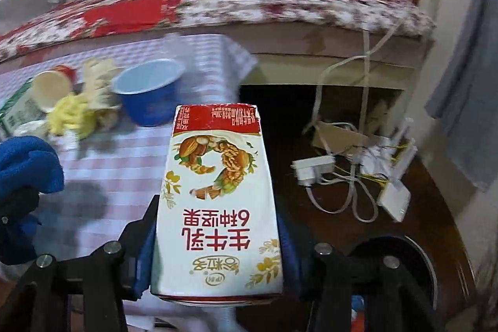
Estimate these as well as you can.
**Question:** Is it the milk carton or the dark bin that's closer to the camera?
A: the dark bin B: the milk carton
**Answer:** B

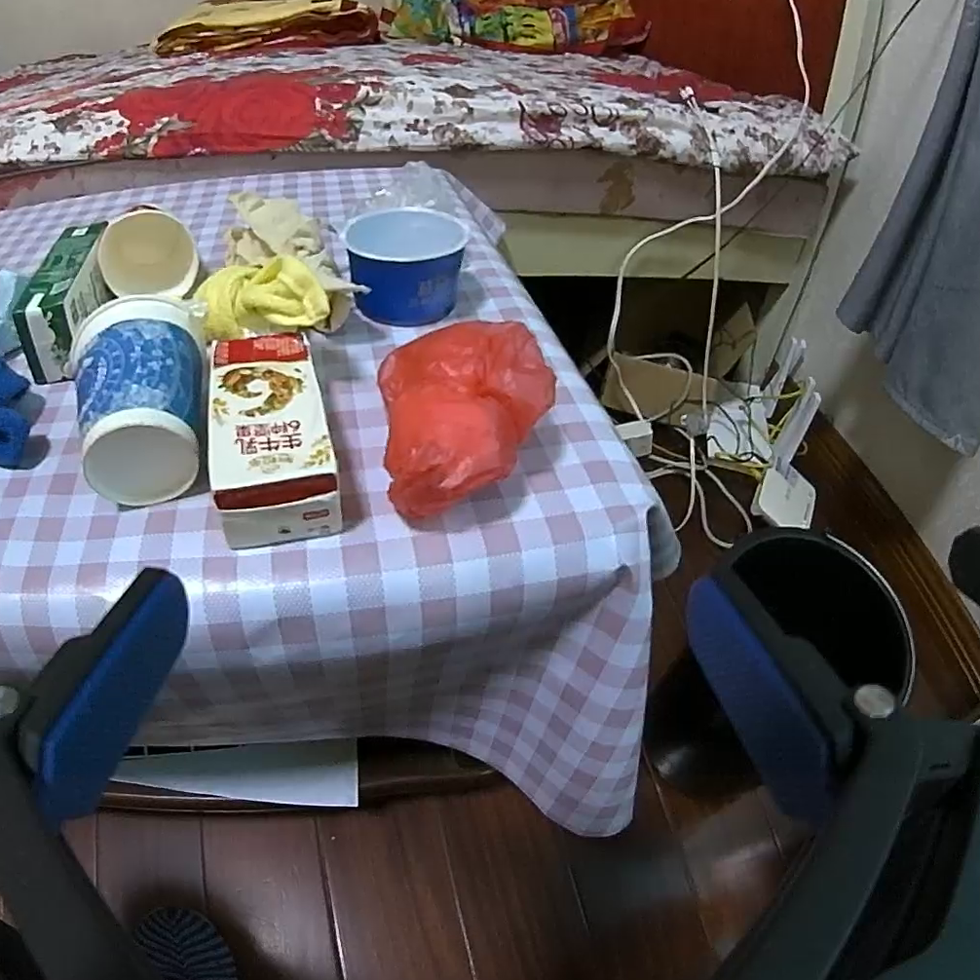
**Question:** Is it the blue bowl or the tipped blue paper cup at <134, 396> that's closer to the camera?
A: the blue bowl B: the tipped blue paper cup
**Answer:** B

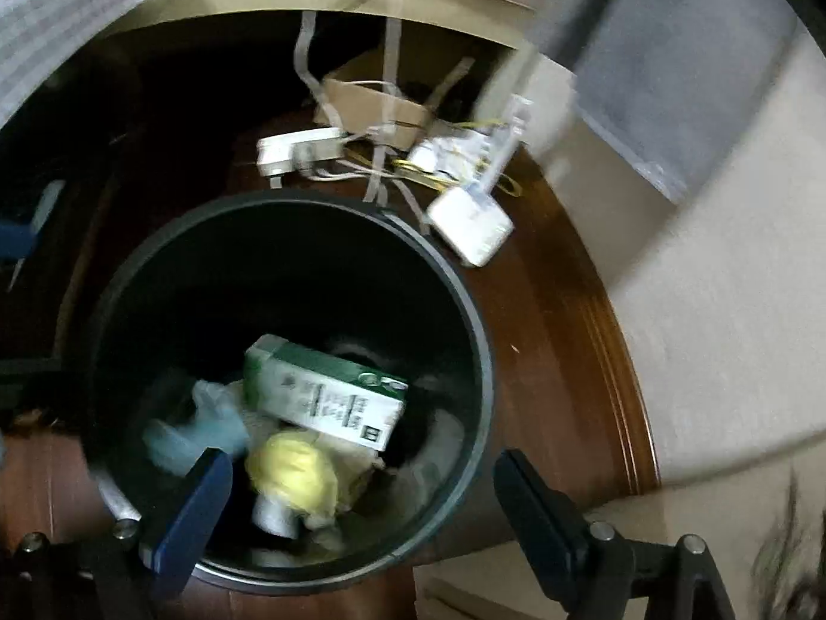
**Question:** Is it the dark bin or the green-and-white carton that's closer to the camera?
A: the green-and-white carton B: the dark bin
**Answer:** B

